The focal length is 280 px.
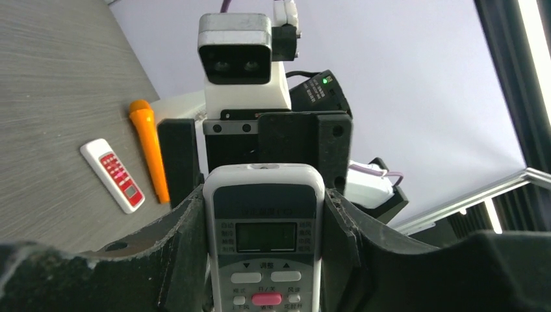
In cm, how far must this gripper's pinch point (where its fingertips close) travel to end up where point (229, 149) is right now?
6.5

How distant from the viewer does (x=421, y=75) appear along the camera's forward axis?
840 mm

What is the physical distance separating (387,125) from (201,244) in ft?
2.832

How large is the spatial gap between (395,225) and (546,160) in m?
0.497

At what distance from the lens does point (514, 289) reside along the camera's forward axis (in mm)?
34

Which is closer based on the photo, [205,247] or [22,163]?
[205,247]

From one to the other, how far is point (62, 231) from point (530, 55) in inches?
45.66

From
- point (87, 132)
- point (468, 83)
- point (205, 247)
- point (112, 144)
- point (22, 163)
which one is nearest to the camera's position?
point (205, 247)

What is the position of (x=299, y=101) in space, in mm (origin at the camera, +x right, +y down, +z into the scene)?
(22, -51, 260)

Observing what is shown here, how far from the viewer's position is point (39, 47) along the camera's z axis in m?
0.456

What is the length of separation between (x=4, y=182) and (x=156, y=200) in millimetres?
277

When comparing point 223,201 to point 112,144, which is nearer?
point 223,201

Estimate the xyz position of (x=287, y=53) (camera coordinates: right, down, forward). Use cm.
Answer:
(0.7, -6.3, 17.3)

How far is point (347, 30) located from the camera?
811 mm

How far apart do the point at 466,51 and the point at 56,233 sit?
1.052 m

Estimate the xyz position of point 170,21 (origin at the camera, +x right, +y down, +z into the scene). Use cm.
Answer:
(-30.4, -39.3, 80.8)

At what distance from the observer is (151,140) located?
1.972 ft

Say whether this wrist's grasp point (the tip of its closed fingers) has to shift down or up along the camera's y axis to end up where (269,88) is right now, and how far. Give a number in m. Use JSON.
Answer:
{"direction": "up", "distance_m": 0.064}

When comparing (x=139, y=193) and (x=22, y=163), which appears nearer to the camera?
(x=22, y=163)

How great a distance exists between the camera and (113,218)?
446mm

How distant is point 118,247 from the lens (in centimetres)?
6.9

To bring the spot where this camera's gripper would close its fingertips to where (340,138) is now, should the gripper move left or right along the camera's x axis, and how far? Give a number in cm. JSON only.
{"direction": "right", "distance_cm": 4.3}

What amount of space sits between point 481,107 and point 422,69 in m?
0.227

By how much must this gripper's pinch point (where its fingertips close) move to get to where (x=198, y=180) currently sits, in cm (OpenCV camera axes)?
(-4.6, -0.3, 2.8)

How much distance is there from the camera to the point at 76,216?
0.383m

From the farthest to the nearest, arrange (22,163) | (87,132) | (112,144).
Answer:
(112,144) > (87,132) > (22,163)

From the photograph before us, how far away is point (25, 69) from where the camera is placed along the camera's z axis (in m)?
0.412
